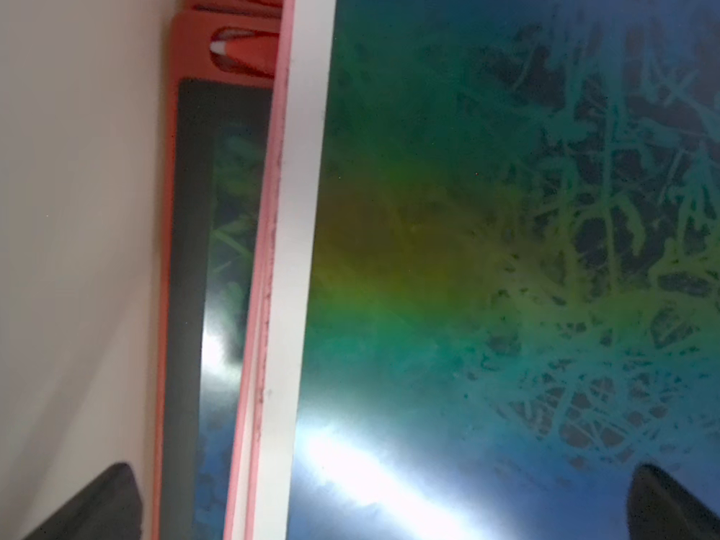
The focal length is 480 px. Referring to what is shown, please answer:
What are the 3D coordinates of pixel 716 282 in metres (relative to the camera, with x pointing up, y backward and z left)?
(-0.003, -0.130, -0.100)

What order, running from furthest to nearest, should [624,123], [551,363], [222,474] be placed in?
1. [222,474]
2. [551,363]
3. [624,123]

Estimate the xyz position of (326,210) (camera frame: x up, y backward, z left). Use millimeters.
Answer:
(15, -127, 8)

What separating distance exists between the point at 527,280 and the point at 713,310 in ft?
0.178

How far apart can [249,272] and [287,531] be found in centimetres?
7.2

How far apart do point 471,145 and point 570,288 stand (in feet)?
0.153

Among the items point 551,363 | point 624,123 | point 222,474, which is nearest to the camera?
point 624,123

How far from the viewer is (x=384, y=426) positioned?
0.144 m

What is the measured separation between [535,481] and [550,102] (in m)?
0.103

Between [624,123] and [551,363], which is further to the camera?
[551,363]

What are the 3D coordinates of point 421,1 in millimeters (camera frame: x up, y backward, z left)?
(61, -111, -15)

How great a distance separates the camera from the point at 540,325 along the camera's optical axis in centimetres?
13.5

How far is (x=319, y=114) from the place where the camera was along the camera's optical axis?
120mm

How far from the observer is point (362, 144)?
12.2cm

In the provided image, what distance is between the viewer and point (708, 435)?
0.143m

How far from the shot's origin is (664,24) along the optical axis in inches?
4.33

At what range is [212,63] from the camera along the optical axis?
0.133 meters

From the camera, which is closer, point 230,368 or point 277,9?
point 277,9

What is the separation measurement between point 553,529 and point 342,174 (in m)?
0.119

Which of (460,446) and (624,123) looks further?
(460,446)

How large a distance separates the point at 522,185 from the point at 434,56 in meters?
0.039

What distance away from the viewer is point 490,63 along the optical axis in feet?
0.376

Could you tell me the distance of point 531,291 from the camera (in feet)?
0.434
